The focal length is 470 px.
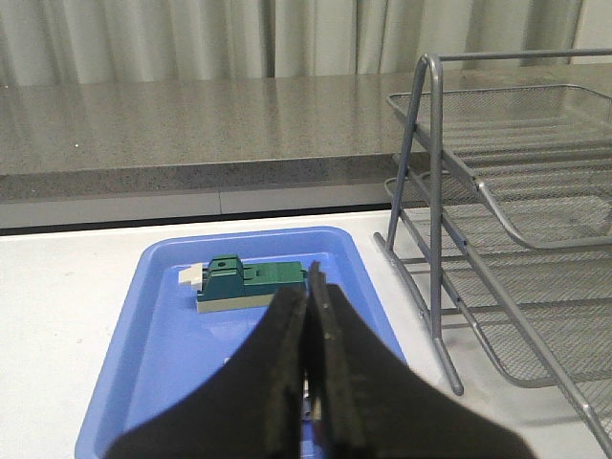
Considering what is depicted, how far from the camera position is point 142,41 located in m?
1.06

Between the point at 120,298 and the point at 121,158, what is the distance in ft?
0.76

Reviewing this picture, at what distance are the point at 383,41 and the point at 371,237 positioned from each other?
643 millimetres

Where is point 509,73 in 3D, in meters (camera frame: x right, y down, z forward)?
(0.476, -0.318, 1.110)

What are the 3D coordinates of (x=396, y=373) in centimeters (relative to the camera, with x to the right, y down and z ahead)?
(1.4, 2.7, 7.6)

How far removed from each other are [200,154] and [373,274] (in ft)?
1.02

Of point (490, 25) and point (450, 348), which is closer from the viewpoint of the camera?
point (450, 348)

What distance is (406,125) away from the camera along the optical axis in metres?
0.49

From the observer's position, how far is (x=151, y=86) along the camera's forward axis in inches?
42.64

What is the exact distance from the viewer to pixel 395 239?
0.64 m

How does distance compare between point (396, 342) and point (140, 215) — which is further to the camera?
point (140, 215)

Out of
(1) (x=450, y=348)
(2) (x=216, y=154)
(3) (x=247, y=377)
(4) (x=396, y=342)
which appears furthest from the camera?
(2) (x=216, y=154)

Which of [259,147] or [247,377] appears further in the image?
[259,147]

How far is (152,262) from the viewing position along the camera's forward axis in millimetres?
567

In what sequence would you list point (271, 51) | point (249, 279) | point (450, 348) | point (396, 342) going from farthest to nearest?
point (271, 51) > point (249, 279) > point (450, 348) > point (396, 342)

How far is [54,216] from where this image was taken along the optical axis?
2.237 feet

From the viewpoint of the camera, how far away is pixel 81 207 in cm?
67.9

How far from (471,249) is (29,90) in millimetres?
1081

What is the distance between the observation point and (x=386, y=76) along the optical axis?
112.6 cm

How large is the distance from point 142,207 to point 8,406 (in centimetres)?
32.7

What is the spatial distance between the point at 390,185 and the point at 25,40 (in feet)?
3.02

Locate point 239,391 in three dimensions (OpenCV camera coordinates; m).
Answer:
(-0.010, 0.028, 0.071)

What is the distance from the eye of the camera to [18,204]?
666 mm
